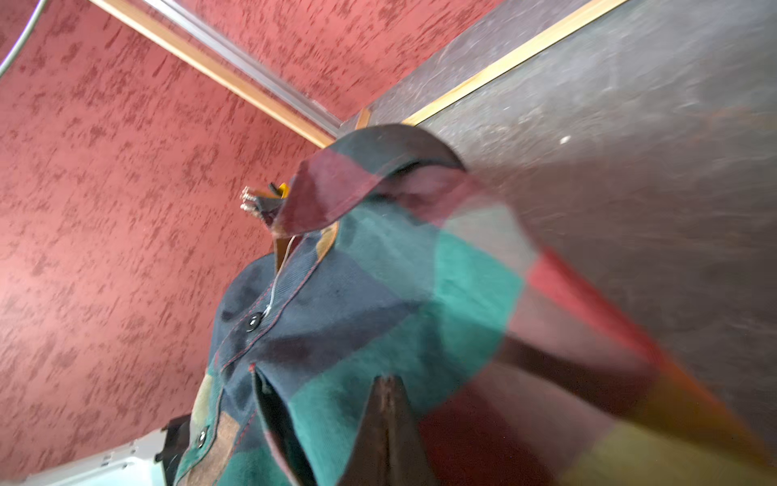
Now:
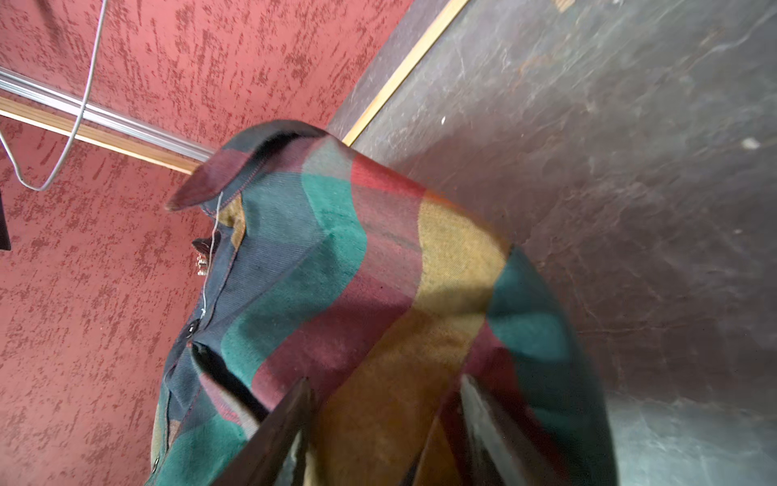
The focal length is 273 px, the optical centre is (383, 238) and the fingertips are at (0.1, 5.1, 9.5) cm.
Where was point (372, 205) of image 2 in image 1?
[553, 330]
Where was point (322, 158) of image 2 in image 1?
[483, 226]
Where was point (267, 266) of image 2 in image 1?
[347, 294]
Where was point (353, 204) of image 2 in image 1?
[514, 307]
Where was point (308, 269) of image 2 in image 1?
[402, 347]
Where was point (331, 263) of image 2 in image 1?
[432, 350]
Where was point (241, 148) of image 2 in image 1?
[363, 165]
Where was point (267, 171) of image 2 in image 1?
[381, 194]
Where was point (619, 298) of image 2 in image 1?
out of view
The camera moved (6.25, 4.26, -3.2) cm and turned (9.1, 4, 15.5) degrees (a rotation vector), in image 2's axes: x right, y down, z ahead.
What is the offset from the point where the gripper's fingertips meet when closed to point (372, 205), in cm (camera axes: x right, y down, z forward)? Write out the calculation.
Match in image 1: (553, 330)
Lens distortion: small
With the camera's turn undone = (553, 330) rotated by (-9.1, -4, -15.5) degrees = (560, 327)
Disparity in x = 560 - 372 = 188 px
Pixels from centre = 560 - 383 = 177 px
Depth = (focal length * move right - pixels from centre * move ahead) / disparity = (273 * 6.25 - 177 * (-3.2)) / 188 = (1706.25 - (-566.4)) / 188 = 2272.65 / 188 = 12.1 cm
Right of the camera = (x - centre x) * depth / focal length = (372 - 383) * 12.1 / 273 = -0.5 cm
Down from the camera = (y - centre y) * depth / focal length = (205 - 238) * 12.1 / 273 = -1.5 cm
From the fingertips = (right, down, depth) - fingertips = (-0.5, -1.5, 12.1) - (0.1, 5.1, 9.5) = (-0.6, -6.6, 2.6) cm
Between the fingers? no
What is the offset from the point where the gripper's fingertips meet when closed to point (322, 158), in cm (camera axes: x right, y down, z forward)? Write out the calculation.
Match in image 1: (483, 226)
Lens distortion: small
With the camera's turn undone = (483, 226) rotated by (-9.1, -4, -15.5) degrees = (461, 246)
Disparity in x = 461 - 322 = 139 px
Pixels from centre = 461 - 383 = 78 px
Depth = (focal length * move right - pixels from centre * move ahead) / disparity = (273 * 6.25 - 78 * (-3.2)) / 139 = (1706.25 - (-249.6)) / 139 = 1955.85 / 139 = 14.1 cm
Right of the camera: about -3.2 cm
Down from the camera: about -3.8 cm
From the fingertips = (right, down, depth) - fingertips = (-3.2, -3.8, 14.1) - (0.1, 5.1, 9.5) = (-3.3, -8.9, 4.6) cm
Between the fingers? no
